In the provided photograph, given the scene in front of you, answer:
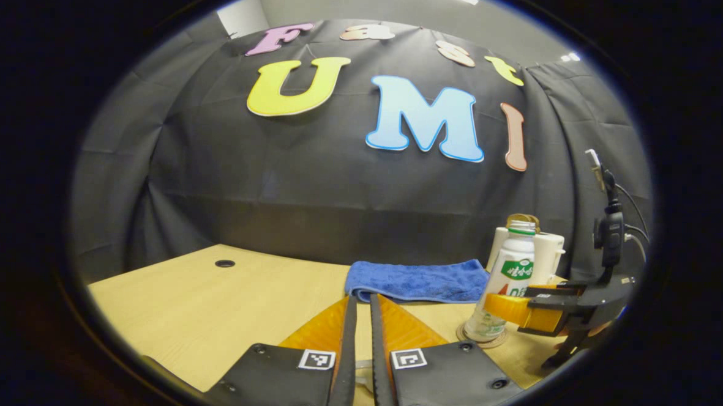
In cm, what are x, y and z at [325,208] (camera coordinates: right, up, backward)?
(-12.0, -2.2, -66.0)

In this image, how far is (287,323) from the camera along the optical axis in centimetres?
26.8

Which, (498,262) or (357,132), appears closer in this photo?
(498,262)

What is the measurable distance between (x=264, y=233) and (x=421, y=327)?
2.306 feet

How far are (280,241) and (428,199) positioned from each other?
55.3cm

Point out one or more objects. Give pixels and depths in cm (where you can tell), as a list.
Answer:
- blue cloth [417, 280]: 44.8 cm
- desk [212, 306]: 24.7 cm
- bottle [505, 282]: 18.7 cm
- toaster [545, 257]

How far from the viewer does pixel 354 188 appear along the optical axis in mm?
659

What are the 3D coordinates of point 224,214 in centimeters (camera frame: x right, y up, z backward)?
(-54.9, -4.3, -65.4)

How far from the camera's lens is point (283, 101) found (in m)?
0.633

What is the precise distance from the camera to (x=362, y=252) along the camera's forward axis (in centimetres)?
66.7

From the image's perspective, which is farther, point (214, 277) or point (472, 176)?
point (472, 176)

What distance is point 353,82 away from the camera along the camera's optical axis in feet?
2.139

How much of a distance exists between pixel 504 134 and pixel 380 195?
633 mm

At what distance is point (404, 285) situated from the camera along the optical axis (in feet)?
1.360

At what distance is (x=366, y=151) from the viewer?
2.156ft

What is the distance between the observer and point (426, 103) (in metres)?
0.646

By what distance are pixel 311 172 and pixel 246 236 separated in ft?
1.256

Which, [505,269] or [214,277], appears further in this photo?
[214,277]
